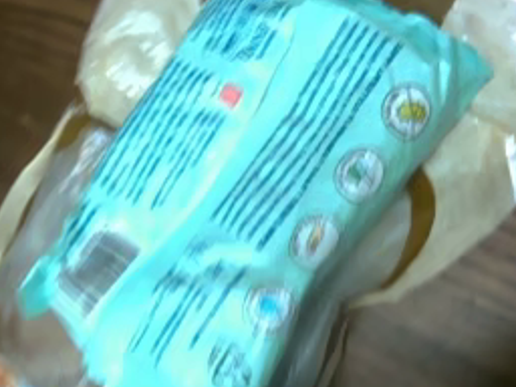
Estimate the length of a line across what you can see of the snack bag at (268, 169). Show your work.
Real span ≈ 12.4 cm
Endpoints: (84, 48), (431, 277)
Span in the image = √((431 - 84)² + (277 - 48)²) = 416 px
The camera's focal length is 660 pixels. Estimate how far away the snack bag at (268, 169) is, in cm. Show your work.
Distance from the camera = focal length · real span / span in the image = 660 · 12.4 / 416 = 19.7 cm
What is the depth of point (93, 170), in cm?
19.1
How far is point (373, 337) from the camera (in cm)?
19.3
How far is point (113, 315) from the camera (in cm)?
16.8
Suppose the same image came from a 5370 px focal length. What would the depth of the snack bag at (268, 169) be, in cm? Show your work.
Distance from the camera = focal length · real span / span in the image = 5370 · 12.4 / 416 = 160.1 cm
